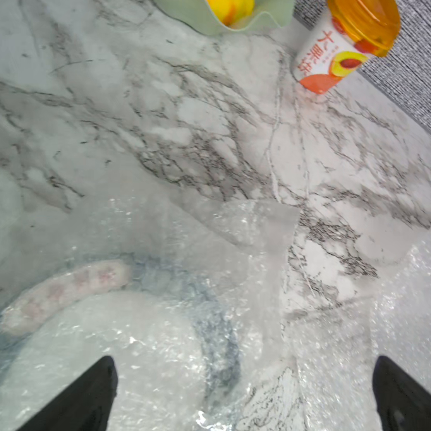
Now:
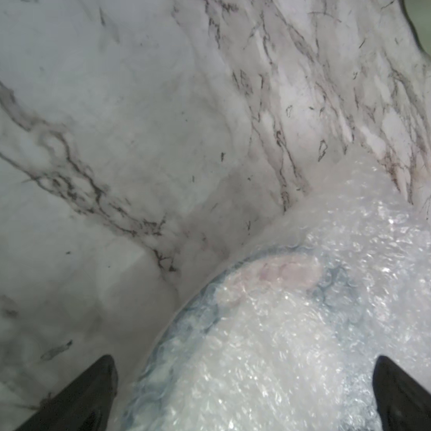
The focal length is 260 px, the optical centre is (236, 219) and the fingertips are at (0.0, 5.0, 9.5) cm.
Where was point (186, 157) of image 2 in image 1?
out of view
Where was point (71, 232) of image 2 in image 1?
out of view
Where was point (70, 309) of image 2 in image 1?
out of view
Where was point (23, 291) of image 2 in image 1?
out of view
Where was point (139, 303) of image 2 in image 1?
out of view
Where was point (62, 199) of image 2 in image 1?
out of view
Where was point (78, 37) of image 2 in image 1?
out of view
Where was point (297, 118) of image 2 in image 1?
[69, 157]
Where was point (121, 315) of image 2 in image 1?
out of view
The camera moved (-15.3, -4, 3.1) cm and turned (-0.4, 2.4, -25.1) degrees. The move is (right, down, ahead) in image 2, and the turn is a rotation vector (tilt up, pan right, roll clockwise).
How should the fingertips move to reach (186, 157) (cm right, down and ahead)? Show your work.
Match in image 1: out of view, so can't triangulate
Depth by eye ≈ 13.3 cm
Right of the camera ≈ -2.6 cm
Down from the camera ≈ -3.0 cm
Offset = (right, down, depth) − fingertips = (-2.6, -3.0, 13.3) − (0.0, 5.0, 9.5) = (-2.6, -8.0, 3.8) cm
Between the fingers? no
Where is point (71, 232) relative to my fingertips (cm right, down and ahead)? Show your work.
Match in image 1: out of view, so can't triangulate
Depth by eye ≈ 10.5 cm
Right of the camera = (x − centre x) × depth ÷ focal length = (71 − 236) × 10.5 ÷ 260 = -6.7 cm
Down from the camera = (y − centre y) × depth ÷ focal length = (232 − 219) × 10.5 ÷ 260 = 0.5 cm
Offset = (right, down, depth) − fingertips = (-6.7, 0.5, 10.5) − (0.0, 5.0, 9.5) = (-6.7, -4.5, 1.0) cm
Between the fingers? no
